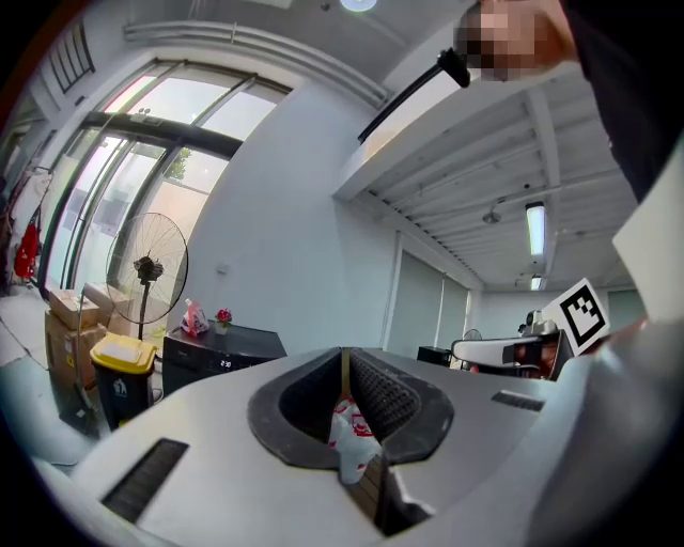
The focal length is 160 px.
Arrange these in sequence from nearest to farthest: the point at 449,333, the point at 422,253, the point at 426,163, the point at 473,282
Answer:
the point at 426,163 → the point at 422,253 → the point at 449,333 → the point at 473,282

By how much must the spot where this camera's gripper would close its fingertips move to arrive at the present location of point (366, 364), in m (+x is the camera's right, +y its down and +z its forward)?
(0.005, 0.003, -0.022)

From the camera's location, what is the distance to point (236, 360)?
1.923 ft

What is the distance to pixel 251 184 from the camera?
135.3 centimetres

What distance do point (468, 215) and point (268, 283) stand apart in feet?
8.557

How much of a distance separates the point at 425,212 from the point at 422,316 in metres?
1.844

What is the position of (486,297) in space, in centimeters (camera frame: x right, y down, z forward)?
(443.0, 80.8, 403.8)

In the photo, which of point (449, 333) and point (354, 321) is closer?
point (354, 321)

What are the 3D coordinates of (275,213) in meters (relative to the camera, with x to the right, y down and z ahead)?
(-0.684, -0.579, 1.466)

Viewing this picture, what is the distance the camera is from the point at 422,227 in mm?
2465

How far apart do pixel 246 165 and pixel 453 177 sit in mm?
2173

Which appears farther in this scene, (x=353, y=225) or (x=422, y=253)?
(x=422, y=253)

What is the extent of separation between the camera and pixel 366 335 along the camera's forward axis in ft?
6.293

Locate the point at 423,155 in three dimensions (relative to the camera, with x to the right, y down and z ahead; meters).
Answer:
(0.765, -1.129, 1.269)

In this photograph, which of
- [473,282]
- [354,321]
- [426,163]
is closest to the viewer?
[426,163]

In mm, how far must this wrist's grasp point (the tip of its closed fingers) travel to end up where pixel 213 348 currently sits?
793

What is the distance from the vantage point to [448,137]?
1002 millimetres

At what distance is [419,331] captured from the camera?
269.7 cm

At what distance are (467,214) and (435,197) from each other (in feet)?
1.879

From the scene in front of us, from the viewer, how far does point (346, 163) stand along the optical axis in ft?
5.708

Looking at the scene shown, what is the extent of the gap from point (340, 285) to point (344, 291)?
0.274 feet

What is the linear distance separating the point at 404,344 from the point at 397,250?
1.552m

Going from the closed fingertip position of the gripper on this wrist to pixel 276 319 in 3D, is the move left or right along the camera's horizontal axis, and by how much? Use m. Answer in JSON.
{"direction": "left", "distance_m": 0.649}

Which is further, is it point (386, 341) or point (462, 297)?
point (462, 297)

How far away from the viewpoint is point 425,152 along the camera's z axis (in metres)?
1.230

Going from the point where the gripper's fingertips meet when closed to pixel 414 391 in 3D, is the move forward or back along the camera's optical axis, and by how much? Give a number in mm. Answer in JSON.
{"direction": "back", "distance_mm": 55}

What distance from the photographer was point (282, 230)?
4.910 ft
